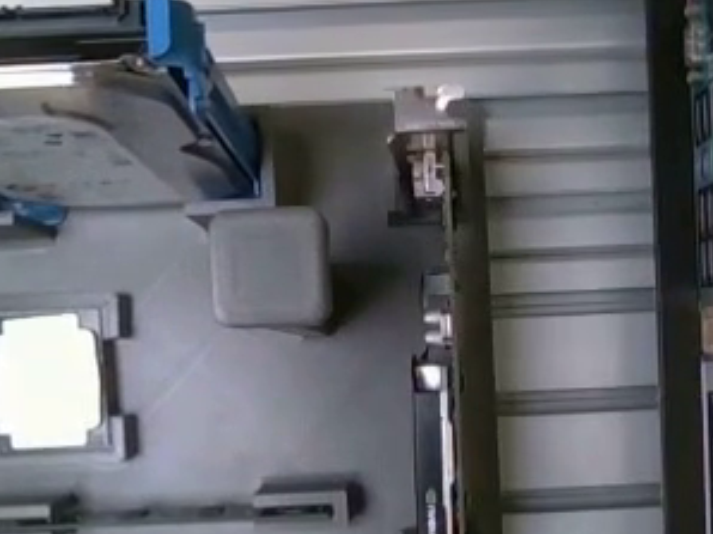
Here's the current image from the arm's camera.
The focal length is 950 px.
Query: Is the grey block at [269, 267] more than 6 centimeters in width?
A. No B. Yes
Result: A
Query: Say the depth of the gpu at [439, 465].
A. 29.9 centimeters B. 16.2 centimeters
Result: A
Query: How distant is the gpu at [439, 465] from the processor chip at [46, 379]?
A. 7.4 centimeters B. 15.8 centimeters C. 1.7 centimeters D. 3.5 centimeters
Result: B
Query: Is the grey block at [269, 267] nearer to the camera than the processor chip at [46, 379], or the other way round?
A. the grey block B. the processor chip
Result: A
